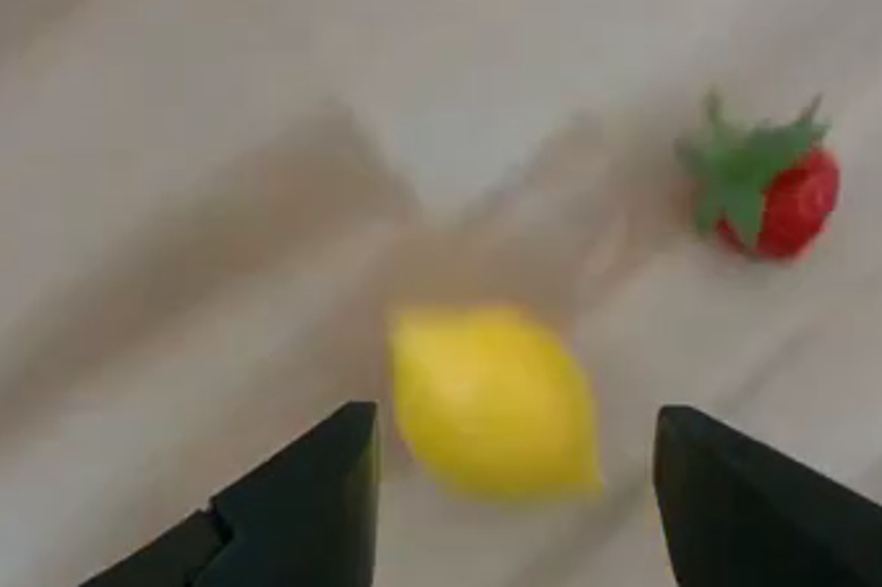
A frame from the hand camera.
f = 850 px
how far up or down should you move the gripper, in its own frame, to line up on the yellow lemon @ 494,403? Down: 3.7cm.
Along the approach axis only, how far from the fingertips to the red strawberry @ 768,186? 11.4cm.
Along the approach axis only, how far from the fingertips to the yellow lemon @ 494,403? 8.1cm.
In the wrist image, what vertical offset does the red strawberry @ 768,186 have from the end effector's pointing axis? Up: 0.8cm.
